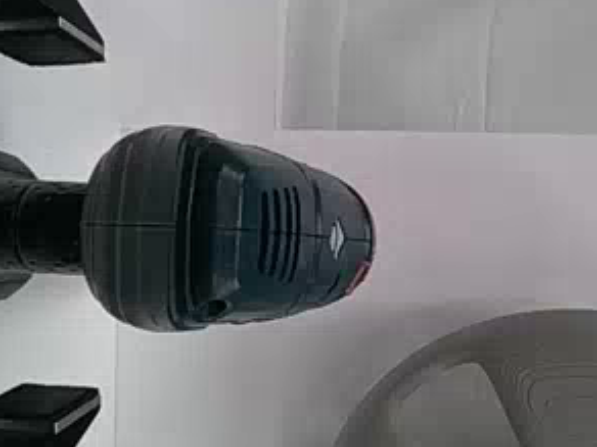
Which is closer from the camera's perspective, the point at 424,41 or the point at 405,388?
the point at 405,388

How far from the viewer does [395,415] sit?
0.229 metres

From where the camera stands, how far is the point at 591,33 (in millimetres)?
792

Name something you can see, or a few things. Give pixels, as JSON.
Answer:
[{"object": "dark teal-and-black drill", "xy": [236, 231]}]

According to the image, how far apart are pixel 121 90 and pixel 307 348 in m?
0.226

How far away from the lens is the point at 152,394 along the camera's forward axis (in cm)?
32.0

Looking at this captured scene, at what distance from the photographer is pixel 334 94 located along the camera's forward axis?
0.852m

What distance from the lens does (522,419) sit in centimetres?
20.3

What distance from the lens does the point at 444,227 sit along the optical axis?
28.5 centimetres

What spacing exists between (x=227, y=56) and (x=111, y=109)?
27.5 centimetres

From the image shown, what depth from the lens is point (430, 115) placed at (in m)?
0.832

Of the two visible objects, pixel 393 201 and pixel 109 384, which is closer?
pixel 393 201

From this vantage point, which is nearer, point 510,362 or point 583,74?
point 510,362

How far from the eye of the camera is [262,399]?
1.009ft

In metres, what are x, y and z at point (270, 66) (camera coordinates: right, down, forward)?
(-0.047, -0.275, 0.771)

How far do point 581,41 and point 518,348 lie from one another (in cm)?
82.3

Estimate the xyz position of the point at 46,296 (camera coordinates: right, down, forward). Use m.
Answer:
(-0.145, 0.043, 0.258)
